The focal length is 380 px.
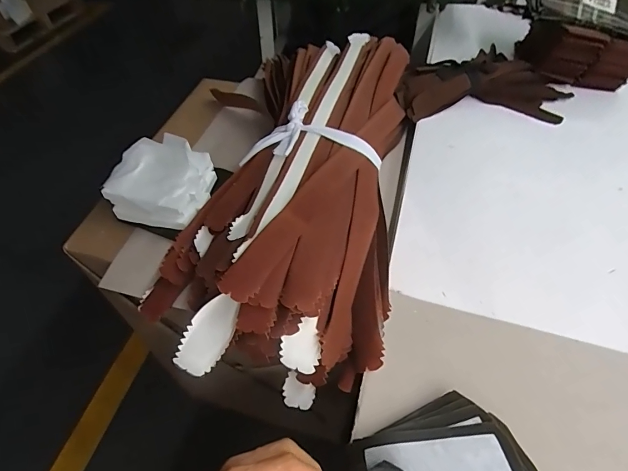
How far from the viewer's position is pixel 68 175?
153.7 centimetres

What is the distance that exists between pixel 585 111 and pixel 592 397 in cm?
49.9

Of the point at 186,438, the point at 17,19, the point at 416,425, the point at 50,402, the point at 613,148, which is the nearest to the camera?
the point at 416,425

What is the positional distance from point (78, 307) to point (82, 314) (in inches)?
1.26

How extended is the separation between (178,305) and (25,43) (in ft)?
7.719

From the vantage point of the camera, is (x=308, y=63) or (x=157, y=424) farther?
(x=157, y=424)

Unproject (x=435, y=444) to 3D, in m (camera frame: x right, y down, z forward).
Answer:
(0.104, 0.181, 0.334)

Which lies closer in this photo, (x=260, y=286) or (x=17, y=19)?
(x=260, y=286)

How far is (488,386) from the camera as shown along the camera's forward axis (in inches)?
14.86

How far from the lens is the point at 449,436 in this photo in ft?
1.116

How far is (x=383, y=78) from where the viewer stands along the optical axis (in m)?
0.630

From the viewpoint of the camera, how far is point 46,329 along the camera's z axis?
4.297 ft

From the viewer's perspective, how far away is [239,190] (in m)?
0.489

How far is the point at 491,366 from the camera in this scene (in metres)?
0.389

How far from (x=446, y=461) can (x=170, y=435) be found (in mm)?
780

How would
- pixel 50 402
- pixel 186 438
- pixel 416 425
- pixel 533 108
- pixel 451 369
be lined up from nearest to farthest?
1. pixel 416 425
2. pixel 451 369
3. pixel 533 108
4. pixel 186 438
5. pixel 50 402

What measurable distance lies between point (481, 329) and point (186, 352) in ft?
1.015

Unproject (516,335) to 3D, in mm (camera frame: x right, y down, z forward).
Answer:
(212, 105, 414)

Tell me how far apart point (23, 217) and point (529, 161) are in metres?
1.837

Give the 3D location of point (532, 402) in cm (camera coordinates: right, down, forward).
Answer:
(20.6, 15.8, 37.4)

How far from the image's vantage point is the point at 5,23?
1.787m

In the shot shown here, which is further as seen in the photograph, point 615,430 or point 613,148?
point 613,148

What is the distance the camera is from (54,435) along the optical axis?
4.271ft
